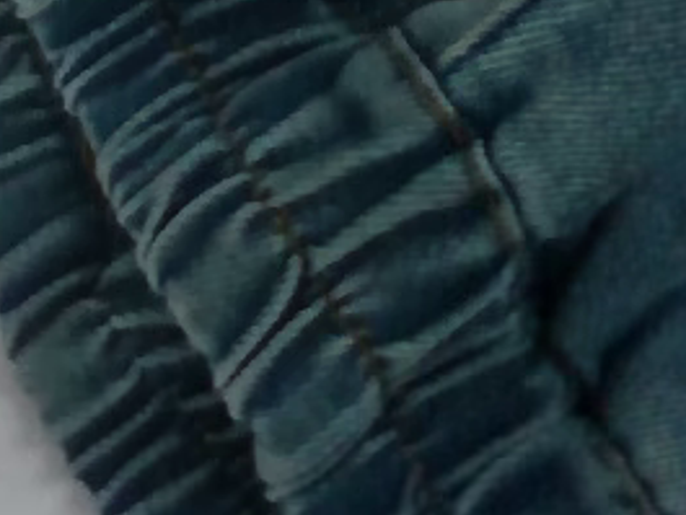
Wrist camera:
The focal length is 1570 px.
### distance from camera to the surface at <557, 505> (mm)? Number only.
203

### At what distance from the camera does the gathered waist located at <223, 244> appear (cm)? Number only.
19.9

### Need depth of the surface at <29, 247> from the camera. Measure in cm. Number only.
21.1

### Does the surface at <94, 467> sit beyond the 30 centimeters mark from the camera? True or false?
false

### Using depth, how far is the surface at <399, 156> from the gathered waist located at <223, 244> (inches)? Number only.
1.0

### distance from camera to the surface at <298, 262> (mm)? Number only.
198

